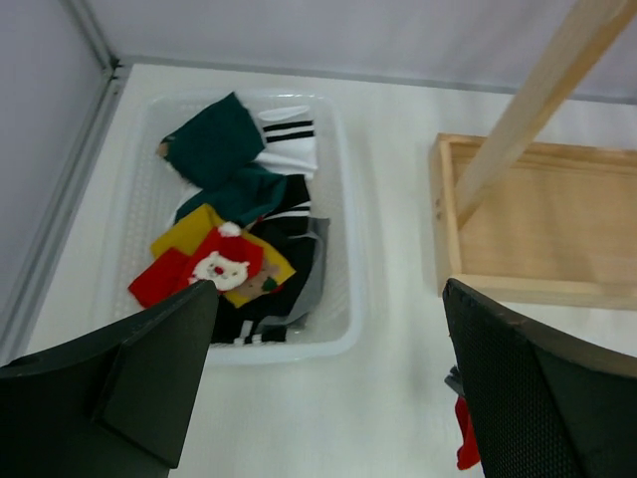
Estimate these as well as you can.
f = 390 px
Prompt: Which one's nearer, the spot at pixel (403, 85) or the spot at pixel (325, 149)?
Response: spot at pixel (325, 149)

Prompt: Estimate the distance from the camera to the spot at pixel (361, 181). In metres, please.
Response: 0.588

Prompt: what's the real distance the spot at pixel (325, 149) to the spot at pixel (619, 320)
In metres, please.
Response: 0.453

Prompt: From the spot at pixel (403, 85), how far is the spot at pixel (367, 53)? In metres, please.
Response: 0.083

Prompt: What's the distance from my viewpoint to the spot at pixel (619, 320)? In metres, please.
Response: 0.512

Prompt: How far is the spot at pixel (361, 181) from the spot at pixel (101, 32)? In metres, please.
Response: 0.512

